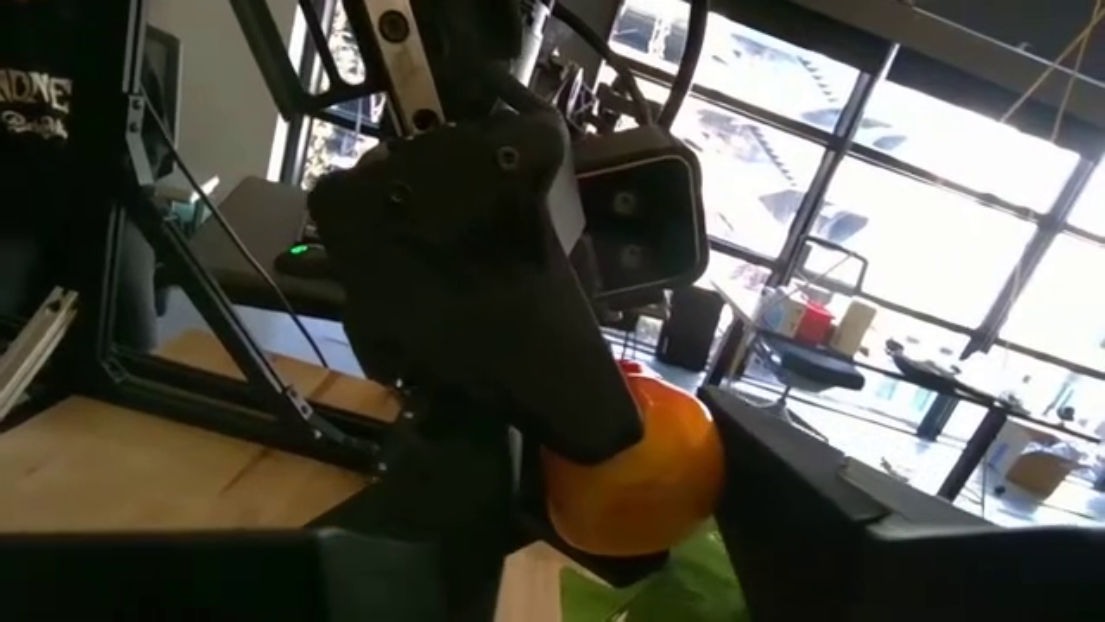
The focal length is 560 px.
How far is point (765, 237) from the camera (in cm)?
352.9
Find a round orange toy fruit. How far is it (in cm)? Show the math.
Location: (631, 503)
Opposite edges: (567, 540), (705, 410)
Size in the image = sqrt((705 - 567)^2 + (540 - 410)^2) = 190 px
Real size: about 3.1 cm
Depth = focal length * real size / size in the image = 560 * 3.1 / 190 = 9.1 cm
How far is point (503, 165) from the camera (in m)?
0.12
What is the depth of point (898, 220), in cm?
347.1
